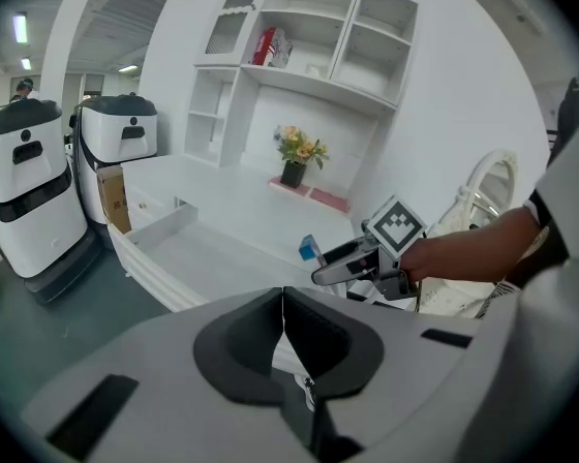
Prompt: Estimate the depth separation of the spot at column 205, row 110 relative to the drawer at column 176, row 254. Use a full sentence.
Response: From the viewpoint, the spot at column 205, row 110 is farther than the drawer at column 176, row 254 by approximately 12.4 inches.

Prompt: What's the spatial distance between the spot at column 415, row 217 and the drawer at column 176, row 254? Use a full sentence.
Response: Between the spot at column 415, row 217 and the drawer at column 176, row 254, the distance is 22.0 inches.

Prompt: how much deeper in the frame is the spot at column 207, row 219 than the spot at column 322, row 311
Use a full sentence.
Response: The spot at column 207, row 219 sits deeper in the scene than the spot at column 322, row 311, by 18.6 inches.

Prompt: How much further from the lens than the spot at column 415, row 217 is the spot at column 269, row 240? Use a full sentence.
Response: The additional distance from the camera to the spot at column 269, row 240, beyond the spot at column 415, row 217, is 9.0 inches.

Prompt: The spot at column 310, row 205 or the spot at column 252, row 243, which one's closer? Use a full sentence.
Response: When the spot at column 252, row 243 and the spot at column 310, row 205 are compared by distance to the camera, the closer is the spot at column 252, row 243.

